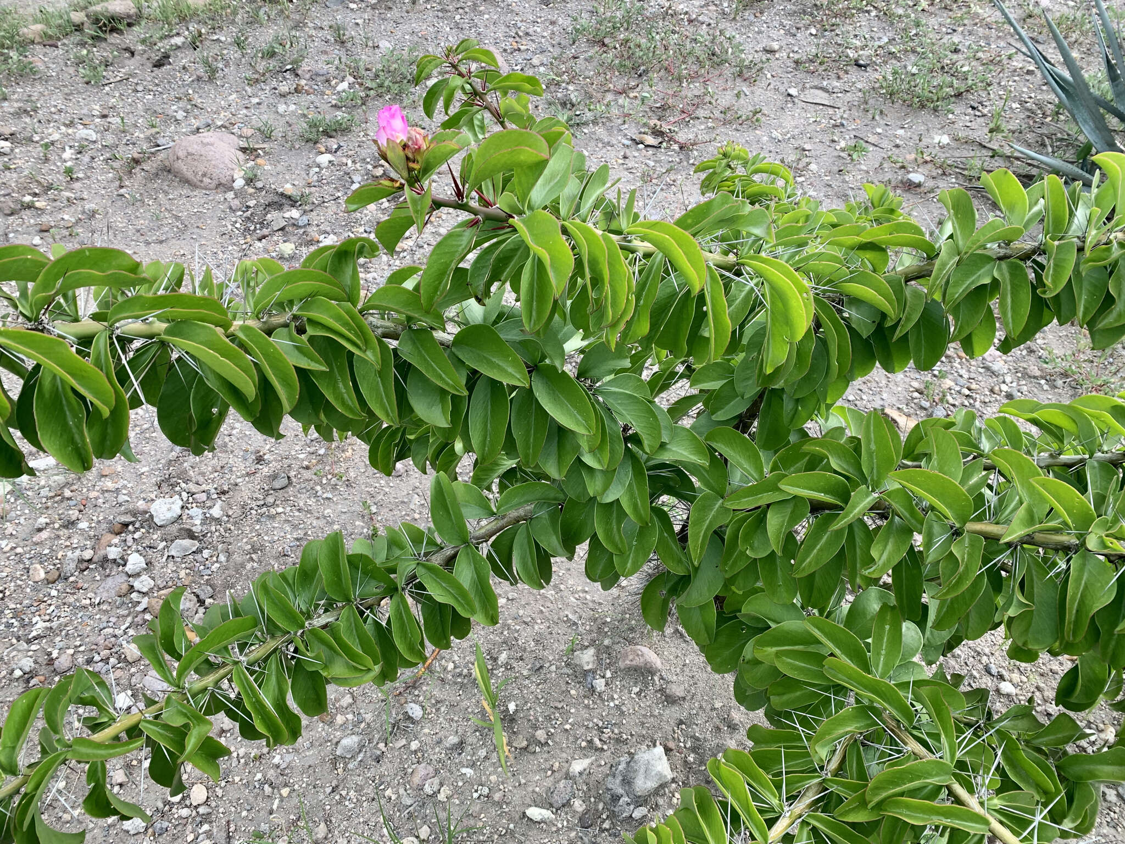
> Please work out how wide the large gray rock at (x=206, y=159) is. (Unit: m)
Probably around 0.170 metres.
> How long is the green leaf at (x=170, y=310)? (Unit: m)
Around 0.077 metres long.
> Estimate the true distance between the thick stem at (x=259, y=324) and the large gray rock at (x=206, y=159). (Unit: m)
Estimated: 1.716 metres.
> Tell me which of the large gray rock at (x=206, y=159) and the green leaf at (x=170, y=310) is more distant from the lens.
The large gray rock, it's more distant.
